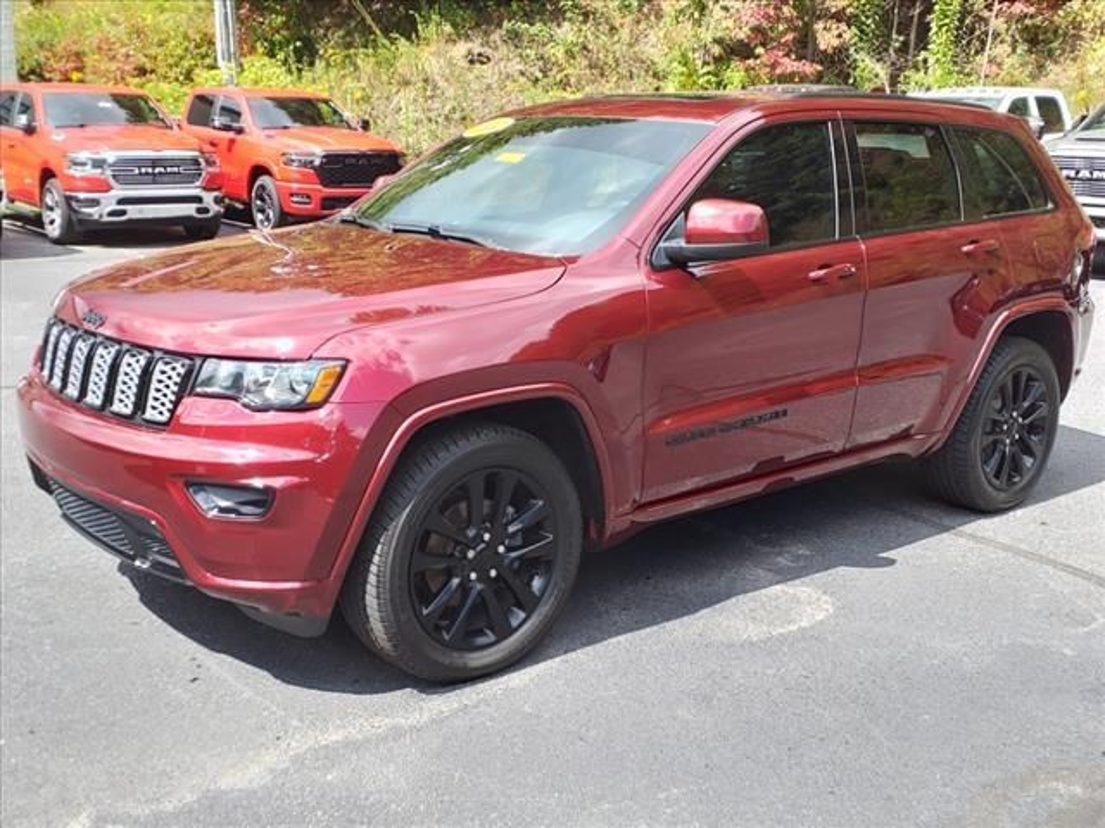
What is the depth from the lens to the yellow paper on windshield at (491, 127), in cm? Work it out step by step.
Opposite edges: (462, 136), (514, 118)
Real size across the line of sight ≈ 23.2 cm
Size in pixels = sqrt((514 - 462)^2 + (136 - 118)^2) = 55 px
Focal length ≈ 1180 px
Depth = focal length * real size / size in pixels = 1180 * 23.2 / 55 = 497.7 cm
